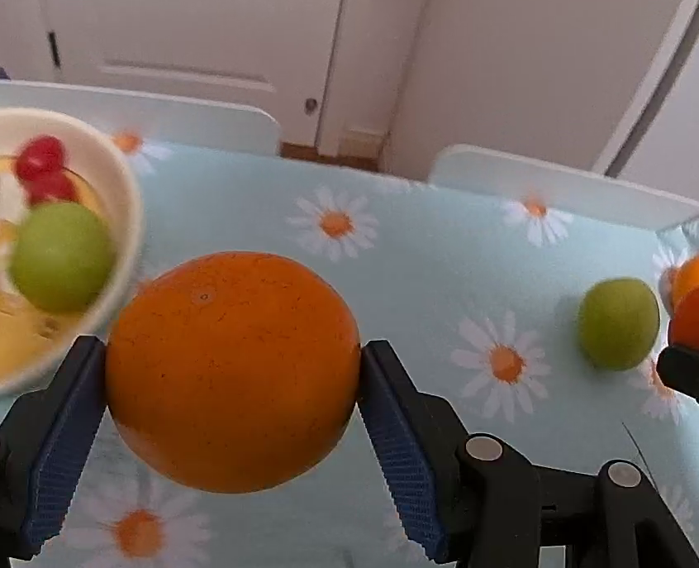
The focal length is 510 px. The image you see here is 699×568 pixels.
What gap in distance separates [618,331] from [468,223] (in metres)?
0.122

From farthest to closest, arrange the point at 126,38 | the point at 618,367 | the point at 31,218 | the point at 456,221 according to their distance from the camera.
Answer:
1. the point at 126,38
2. the point at 456,221
3. the point at 618,367
4. the point at 31,218

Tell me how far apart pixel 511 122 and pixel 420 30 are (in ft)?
2.025

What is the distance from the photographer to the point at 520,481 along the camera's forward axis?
0.248 feet

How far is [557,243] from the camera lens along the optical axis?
13.23 inches

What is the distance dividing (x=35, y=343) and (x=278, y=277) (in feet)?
0.559

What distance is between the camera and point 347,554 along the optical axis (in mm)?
203

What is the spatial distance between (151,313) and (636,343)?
10.31 inches

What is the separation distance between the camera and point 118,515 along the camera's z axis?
7.37 inches

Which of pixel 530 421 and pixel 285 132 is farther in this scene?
pixel 285 132

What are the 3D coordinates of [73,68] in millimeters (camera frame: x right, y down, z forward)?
(-745, -590, 1153)

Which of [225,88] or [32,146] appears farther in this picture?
[225,88]

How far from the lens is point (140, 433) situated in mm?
96

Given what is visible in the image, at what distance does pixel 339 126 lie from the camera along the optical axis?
1347mm

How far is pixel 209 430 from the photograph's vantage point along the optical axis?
9.2 centimetres

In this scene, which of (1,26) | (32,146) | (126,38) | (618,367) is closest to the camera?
(32,146)

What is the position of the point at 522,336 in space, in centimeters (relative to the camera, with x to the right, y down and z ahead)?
(10.3, 3.2, 28.9)

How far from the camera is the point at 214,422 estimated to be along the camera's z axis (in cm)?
9.2

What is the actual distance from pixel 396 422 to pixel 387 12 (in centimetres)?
116.7

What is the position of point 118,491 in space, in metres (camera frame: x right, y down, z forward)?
(-0.095, 0.094, 0.193)

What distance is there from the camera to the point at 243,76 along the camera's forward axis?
121.3cm

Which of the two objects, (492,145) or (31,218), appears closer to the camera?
(31,218)

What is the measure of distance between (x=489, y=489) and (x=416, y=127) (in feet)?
3.577
